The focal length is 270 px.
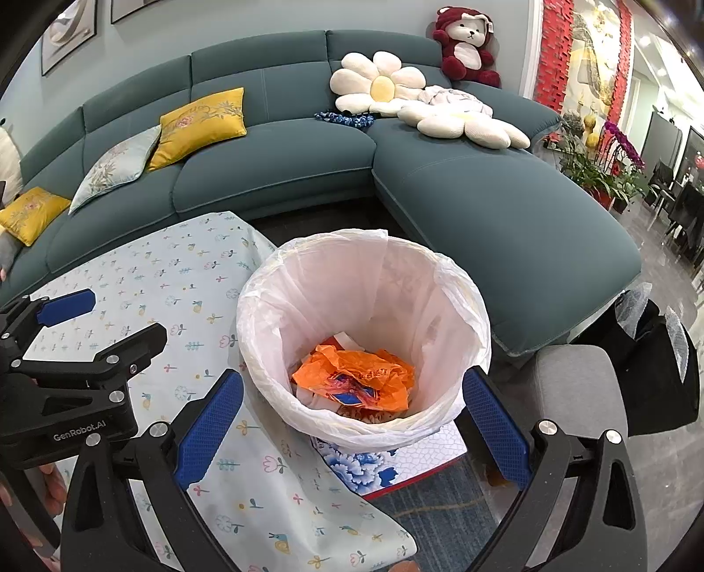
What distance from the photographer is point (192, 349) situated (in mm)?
263

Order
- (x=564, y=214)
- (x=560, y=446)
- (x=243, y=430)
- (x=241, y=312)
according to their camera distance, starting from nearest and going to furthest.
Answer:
(x=560, y=446) < (x=243, y=430) < (x=241, y=312) < (x=564, y=214)

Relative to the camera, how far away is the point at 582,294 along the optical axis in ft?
1.381

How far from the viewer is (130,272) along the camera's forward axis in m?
0.348

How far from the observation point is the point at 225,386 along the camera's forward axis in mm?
88

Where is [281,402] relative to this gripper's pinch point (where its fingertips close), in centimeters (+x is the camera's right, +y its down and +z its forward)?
(-5.7, 4.7, 6.7)

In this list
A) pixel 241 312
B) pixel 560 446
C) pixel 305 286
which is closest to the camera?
pixel 560 446

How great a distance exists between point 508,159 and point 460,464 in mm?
876

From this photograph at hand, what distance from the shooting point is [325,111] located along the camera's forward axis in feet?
3.578

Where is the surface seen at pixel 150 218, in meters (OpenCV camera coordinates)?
(-0.673, -0.257, 0.694)

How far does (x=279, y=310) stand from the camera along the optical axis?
1.064 ft

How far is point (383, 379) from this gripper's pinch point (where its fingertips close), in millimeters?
220

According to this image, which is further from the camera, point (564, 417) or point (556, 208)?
point (556, 208)

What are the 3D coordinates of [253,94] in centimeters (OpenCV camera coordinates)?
(-47.5, -95.7, 97.0)

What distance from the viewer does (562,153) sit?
1.118 meters

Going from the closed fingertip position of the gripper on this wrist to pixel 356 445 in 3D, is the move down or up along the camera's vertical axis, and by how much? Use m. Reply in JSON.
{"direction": "down", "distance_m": 0.078}

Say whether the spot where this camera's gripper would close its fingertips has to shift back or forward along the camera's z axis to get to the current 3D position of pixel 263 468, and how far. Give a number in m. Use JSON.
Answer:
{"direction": "forward", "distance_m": 0.058}

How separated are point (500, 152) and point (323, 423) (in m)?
0.917

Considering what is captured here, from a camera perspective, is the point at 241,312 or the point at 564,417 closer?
the point at 241,312

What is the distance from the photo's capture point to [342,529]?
0.657 ft

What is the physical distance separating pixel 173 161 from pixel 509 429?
1175mm

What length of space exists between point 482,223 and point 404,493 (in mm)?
623

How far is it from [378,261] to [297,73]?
1.268 m

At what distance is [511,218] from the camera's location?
495mm

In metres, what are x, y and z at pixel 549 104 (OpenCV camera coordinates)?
(1.249, -1.219, 1.066)

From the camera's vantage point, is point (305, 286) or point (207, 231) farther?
point (207, 231)

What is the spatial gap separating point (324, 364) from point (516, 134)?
97.2 cm
